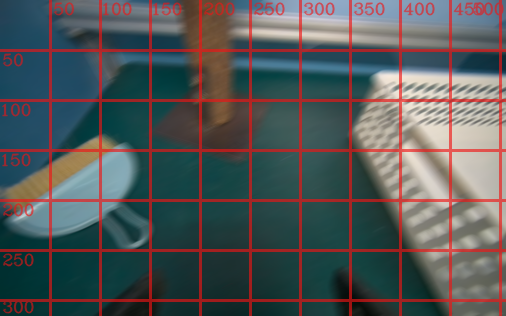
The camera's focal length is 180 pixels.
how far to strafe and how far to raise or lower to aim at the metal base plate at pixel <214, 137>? Left 5 centimeters, up 2 centimeters.
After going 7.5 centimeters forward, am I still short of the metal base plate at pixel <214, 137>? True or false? True.
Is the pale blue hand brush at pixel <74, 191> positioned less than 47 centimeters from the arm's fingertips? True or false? True.
